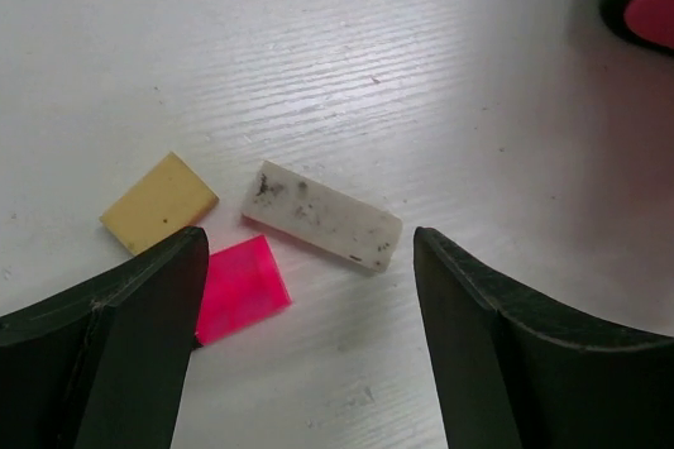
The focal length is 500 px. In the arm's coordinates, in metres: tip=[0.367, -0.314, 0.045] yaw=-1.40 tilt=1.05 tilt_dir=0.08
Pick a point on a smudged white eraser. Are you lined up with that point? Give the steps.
Smudged white eraser: pixel (321, 218)
Spot straight below the gripper: (302, 239)
Offset right in the image ≈ 0.006 m
Offset up in the image ≈ 0.007 m
Image right, in the arm's axes = (cos(yaw), sin(yaw)) = (cos(-1.40), sin(-1.40)) = (0.170, -0.985)
Image up, in the arm's axes = (-sin(yaw), cos(yaw)) = (0.985, 0.170)
Move = offset right * image right + offset up * image up = 0.006 * (0.170, -0.985) + 0.007 * (0.985, 0.170) = (0.008, -0.005) m
Target = tip + move = (0.367, -0.314) + (0.008, -0.005) = (0.375, -0.319) m
Length of the move = sqrt(0.008^2 + (-0.005)^2) = 0.009 m
Lined up (within 0.02 m)? 0.009 < 0.02, so yes
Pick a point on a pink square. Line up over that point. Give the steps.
Pink square: pixel (239, 287)
Spot straight below the gripper: (302, 239)
Offset right in the image ≈ -0.021 m
Offset up in the image ≈ -0.016 m
Image right, in the arm's axes = (cos(yaw), sin(yaw)) = (cos(-1.40), sin(-1.40)) = (0.170, -0.985)
Image up, in the arm's axes = (-sin(yaw), cos(yaw)) = (0.985, 0.170)
Move = offset right * image right + offset up * image up = -0.021 * (0.170, -0.985) + (-0.016) * (0.985, 0.170) = (-0.019, 0.018) m
Target = tip + move = (0.367, -0.314) + (-0.019, 0.018) = (0.348, -0.296) m
Length of the move = sqrt((-0.019)^2 + 0.018^2) = 0.026 m
Lined up before the move (within 0.02 m)? 0.026 >= 0.02, so no
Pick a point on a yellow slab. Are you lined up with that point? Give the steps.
Yellow slab: pixel (158, 201)
Spot straight below the gripper: (302, 239)
Offset right in the image ≈ -0.048 m
Offset up in the image ≈ 0.011 m
Image right, in the arm's axes = (cos(yaw), sin(yaw)) = (cos(-1.40), sin(-1.40)) = (0.170, -0.985)
Image up, in the arm's axes = (-sin(yaw), cos(yaw)) = (0.985, 0.170)
Move = offset right * image right + offset up * image up = -0.048 * (0.170, -0.985) + 0.011 * (0.985, 0.170) = (0.003, 0.049) m
Target = tip + move = (0.367, -0.314) + (0.003, 0.049) = (0.370, -0.265) m
Length of the move = sqrt(0.003^2 + 0.049^2) = 0.049 m
Lined up (within 0.02 m)? 0.049 >= 0.02, so no
